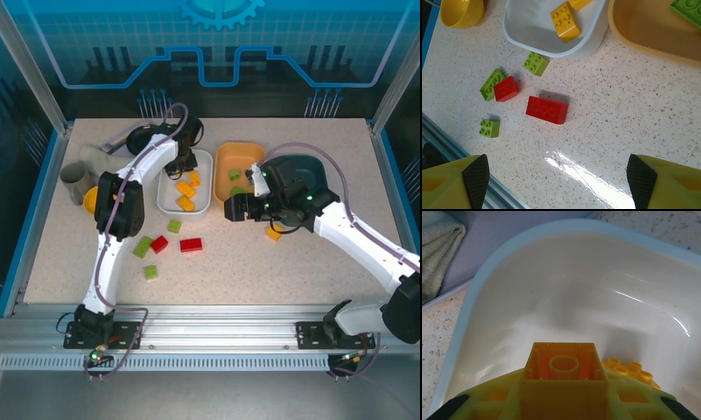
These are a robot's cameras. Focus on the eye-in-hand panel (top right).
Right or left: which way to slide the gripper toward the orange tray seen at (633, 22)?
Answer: Right.
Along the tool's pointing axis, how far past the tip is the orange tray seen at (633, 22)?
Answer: Approximately 8 inches.
